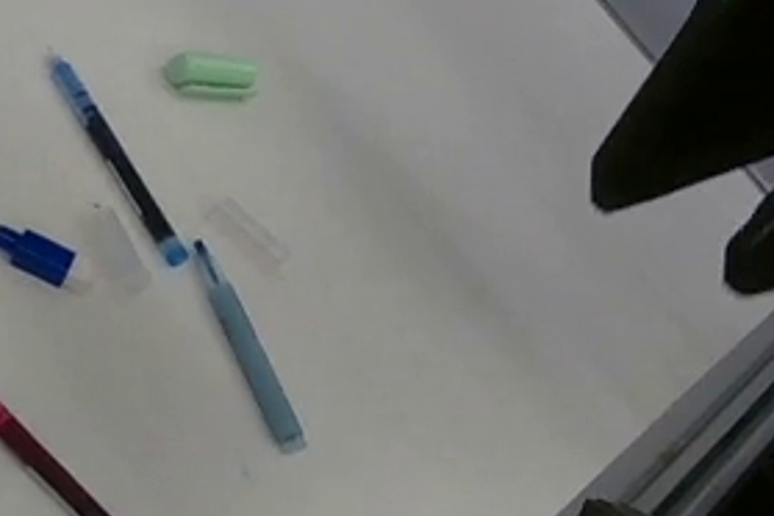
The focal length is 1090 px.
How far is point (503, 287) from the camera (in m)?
0.57
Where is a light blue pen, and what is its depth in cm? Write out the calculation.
Position in the image: (234, 320)
Edges: (196, 242), (295, 450)
Size in pixels = √((295 - 196)² + (450 - 242)²) = 230 px
True size ≈ 10.4 cm
Distance = focal length · true size / size in pixels = 1090 · 10.4 / 230 = 49.3 cm
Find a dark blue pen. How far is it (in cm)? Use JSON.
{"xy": [67, 79], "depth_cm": 49.2}
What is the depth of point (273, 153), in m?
0.54
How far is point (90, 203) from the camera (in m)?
0.47
